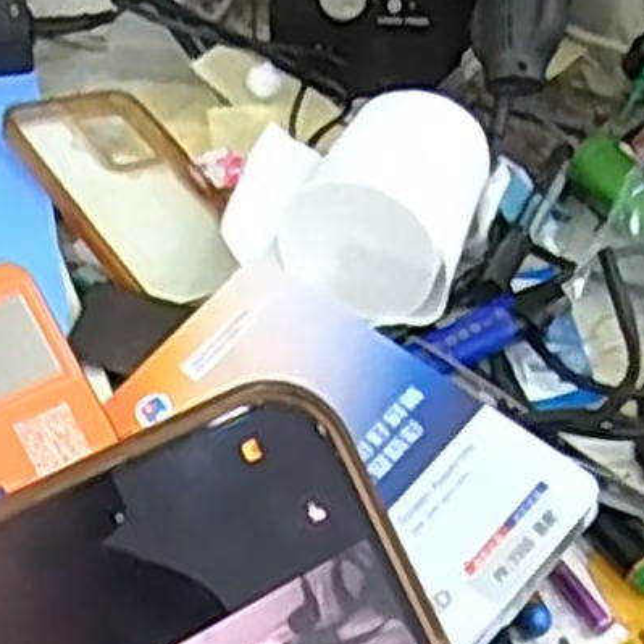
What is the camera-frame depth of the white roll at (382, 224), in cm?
59.5
